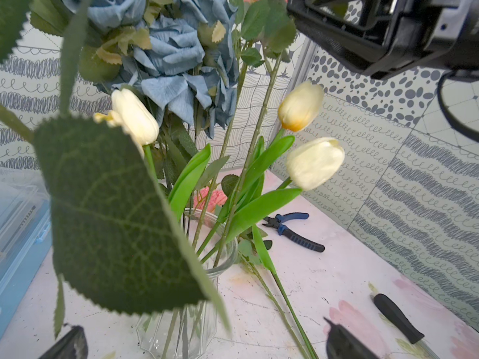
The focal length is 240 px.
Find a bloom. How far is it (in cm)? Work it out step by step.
Location: (314, 161)
Endpoints: (305, 143), (326, 180)
Size in pixels = √((326 − 305)² + (180 − 143)²) = 43 px
True size ≈ 3.2 cm
Distance = focal length × true size / size in pixels = 240 × 3.2 / 43 = 17.9 cm
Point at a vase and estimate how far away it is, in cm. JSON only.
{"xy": [167, 344], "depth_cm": 29.5}
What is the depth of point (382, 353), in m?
0.40
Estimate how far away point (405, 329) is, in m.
0.43
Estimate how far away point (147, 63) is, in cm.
20.1
